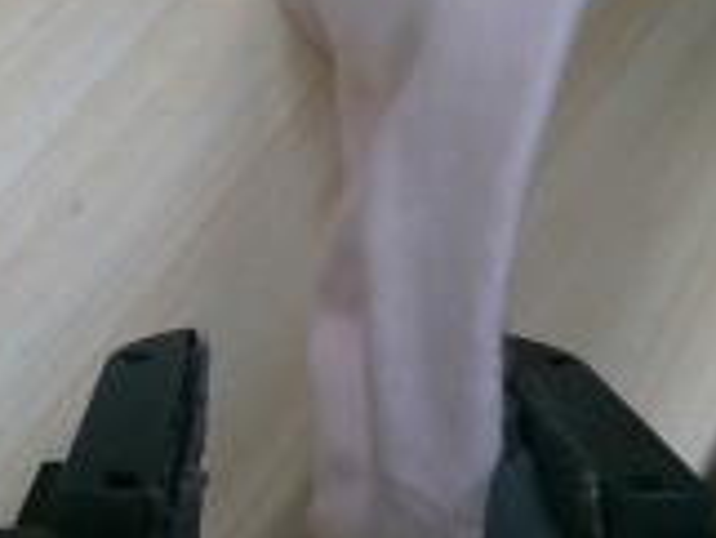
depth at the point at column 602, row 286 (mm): 151
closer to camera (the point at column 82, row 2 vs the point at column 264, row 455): point at column 264, row 455
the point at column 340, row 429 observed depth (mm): 130
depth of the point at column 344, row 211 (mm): 150
